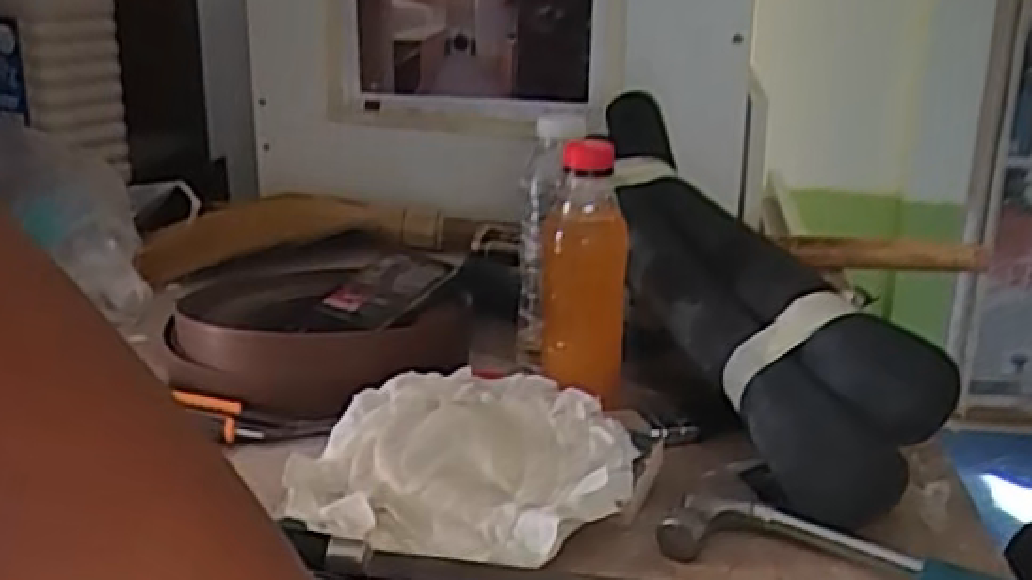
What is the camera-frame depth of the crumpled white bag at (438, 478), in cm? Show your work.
Edges: (290, 456), (632, 494)
Physical size across the line of sight ~ 19.4 cm
Size in pixels = sqrt((632 - 290)**2 + (494 - 456)**2) = 344 px
Focal length ~ 1050 px
Distance = focal length * physical size / size in pixels = 1050 * 19.4 / 344 = 59.2 cm
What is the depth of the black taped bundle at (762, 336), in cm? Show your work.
Edges: (606, 116), (949, 418)
Physical size across the line of sight ~ 29.6 cm
Size in pixels = sqrt((949 - 606)**2 + (418 - 116)**2) = 457 px
Distance = focal length * physical size / size in pixels = 1050 * 29.6 / 457 = 68.0 cm
